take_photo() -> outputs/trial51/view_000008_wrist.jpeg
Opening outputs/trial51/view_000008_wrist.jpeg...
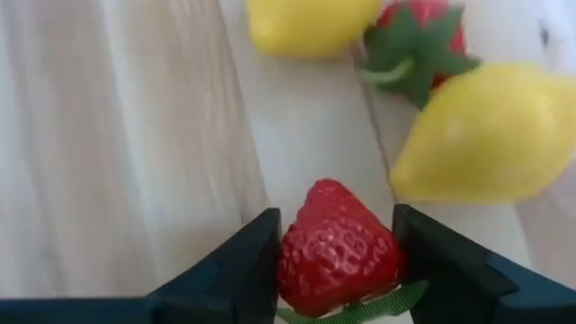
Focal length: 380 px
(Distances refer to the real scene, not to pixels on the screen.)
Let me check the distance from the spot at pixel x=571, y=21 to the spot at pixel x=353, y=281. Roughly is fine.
The distance of the spot at pixel x=571, y=21 from the spot at pixel x=353, y=281 is about 6 in.

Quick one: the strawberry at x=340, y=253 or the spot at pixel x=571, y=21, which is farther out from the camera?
Comparing the spot at pixel x=571, y=21 with the strawberry at x=340, y=253, the object at greater depth is the spot at pixel x=571, y=21.

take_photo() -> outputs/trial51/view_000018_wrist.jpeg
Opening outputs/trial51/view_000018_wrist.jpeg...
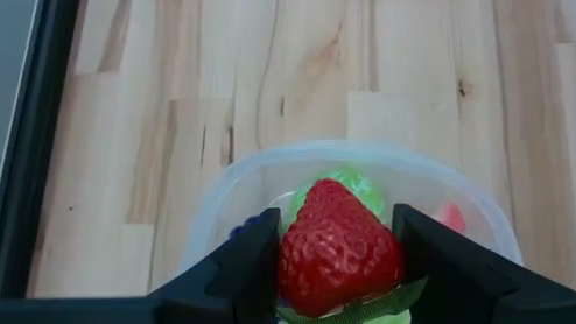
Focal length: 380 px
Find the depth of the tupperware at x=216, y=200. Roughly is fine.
Relative to the camera, the tupperware at x=216, y=200 sits at a depth of 8 in.

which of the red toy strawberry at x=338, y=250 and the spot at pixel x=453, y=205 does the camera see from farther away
Checking the red toy strawberry at x=338, y=250 against the spot at pixel x=453, y=205, the farther from the camera turns out to be the spot at pixel x=453, y=205.

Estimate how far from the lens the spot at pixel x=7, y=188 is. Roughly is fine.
The spot at pixel x=7, y=188 lies at roughly 11 in from the camera.

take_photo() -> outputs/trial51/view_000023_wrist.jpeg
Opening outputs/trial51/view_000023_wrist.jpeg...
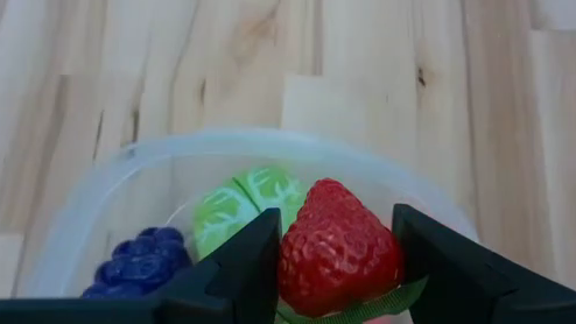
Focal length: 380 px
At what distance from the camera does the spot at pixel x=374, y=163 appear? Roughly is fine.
In this image, the depth of the spot at pixel x=374, y=163 is roughly 7 in.

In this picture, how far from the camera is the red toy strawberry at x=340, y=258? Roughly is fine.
From the lens, the red toy strawberry at x=340, y=258 is about 3 in away.

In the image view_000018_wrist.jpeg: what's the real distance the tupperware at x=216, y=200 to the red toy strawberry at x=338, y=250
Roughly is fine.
Going straight from the tupperware at x=216, y=200 to the red toy strawberry at x=338, y=250 covers 6 in.

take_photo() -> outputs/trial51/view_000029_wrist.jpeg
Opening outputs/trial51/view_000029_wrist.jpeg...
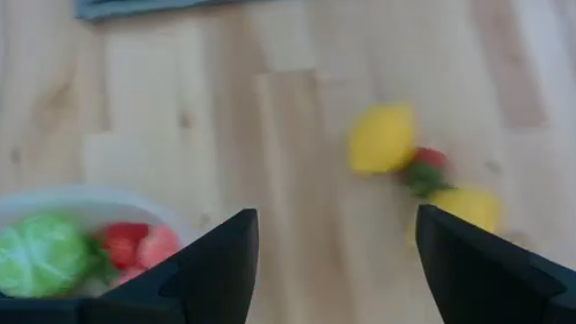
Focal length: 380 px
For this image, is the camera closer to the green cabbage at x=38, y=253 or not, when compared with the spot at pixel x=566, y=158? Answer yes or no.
Yes

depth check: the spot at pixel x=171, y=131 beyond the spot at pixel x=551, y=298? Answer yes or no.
Yes

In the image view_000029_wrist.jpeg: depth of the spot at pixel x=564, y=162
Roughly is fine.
As far as I can tell, the spot at pixel x=564, y=162 is 11 in from the camera.

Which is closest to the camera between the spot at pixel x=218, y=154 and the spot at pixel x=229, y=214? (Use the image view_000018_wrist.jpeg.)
Between the spot at pixel x=218, y=154 and the spot at pixel x=229, y=214, the one closer to the camera is the spot at pixel x=229, y=214.

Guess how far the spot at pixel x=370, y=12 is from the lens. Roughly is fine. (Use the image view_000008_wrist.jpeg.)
The distance between the lens and the spot at pixel x=370, y=12 is 5 in.

